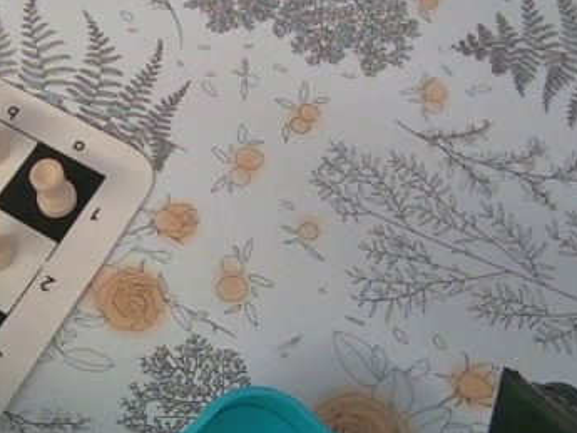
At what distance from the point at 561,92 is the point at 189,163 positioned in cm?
17.9

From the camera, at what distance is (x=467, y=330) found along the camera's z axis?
313mm

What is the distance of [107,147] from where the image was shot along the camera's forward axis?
32.2 centimetres

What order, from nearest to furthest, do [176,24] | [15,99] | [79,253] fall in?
[79,253], [15,99], [176,24]

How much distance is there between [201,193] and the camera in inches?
12.62

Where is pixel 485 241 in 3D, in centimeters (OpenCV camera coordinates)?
(8.2, 1.0, 32.9)

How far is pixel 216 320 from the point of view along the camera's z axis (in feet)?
0.988

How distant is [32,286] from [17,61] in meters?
0.116

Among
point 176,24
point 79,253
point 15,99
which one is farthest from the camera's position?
point 176,24

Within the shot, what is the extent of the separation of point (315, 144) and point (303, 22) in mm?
68

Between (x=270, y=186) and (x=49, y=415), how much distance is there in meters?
0.135

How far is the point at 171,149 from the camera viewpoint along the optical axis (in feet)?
1.072

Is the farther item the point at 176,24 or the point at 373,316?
the point at 176,24

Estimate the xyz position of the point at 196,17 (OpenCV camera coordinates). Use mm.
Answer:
(-47, -100, 355)

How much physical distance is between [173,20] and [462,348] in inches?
7.93

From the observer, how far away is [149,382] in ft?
0.945

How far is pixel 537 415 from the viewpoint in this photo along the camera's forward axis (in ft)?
0.323

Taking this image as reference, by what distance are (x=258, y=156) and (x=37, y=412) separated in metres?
0.146

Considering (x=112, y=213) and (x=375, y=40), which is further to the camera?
(x=375, y=40)

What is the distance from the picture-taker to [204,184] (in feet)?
1.057

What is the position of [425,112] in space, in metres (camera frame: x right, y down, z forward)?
(0.062, -0.049, 0.349)

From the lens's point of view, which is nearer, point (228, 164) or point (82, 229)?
point (82, 229)

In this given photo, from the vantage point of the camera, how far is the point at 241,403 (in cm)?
26.8
